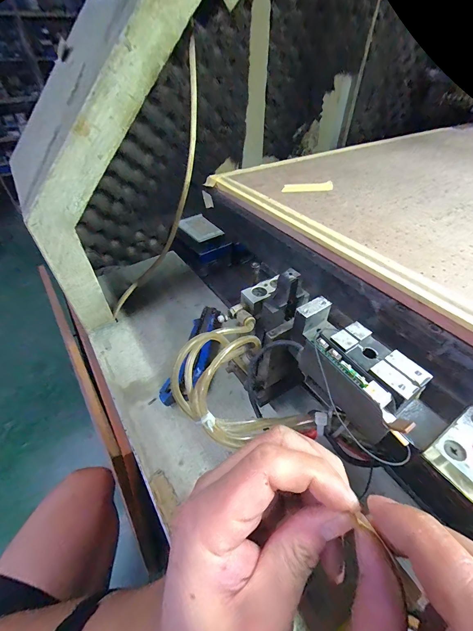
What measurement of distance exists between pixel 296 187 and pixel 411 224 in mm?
117

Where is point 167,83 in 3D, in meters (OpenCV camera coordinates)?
(-0.101, -0.342, 0.413)

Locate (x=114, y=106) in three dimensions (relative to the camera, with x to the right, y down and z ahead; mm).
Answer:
(-114, -195, 261)

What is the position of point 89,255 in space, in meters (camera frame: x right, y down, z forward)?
(-0.292, -0.119, 0.555)

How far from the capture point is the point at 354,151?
0.40m

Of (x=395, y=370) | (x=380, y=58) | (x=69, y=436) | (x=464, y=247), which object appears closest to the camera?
(x=395, y=370)

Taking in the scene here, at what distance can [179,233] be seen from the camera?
24.93 inches

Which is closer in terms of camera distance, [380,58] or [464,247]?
[464,247]

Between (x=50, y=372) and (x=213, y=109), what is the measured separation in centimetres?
114.1

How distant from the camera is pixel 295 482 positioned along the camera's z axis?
12.7 centimetres

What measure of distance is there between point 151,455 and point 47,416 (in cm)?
99.6

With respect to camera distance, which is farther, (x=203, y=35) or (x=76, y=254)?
(x=203, y=35)

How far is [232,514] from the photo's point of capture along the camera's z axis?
0.407 feet

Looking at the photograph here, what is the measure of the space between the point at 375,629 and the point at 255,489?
6.4cm

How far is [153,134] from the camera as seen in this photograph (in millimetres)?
475

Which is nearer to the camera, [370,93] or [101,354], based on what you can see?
[101,354]

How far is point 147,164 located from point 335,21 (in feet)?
1.53

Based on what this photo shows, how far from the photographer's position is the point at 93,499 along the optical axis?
0.52m

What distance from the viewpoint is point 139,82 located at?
25.5cm

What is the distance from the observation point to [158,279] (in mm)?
479

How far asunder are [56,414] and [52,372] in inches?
7.62

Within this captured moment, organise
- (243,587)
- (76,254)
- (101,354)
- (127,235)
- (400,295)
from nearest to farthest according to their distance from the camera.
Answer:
1. (243,587)
2. (400,295)
3. (76,254)
4. (101,354)
5. (127,235)

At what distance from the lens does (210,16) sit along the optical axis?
0.42 metres
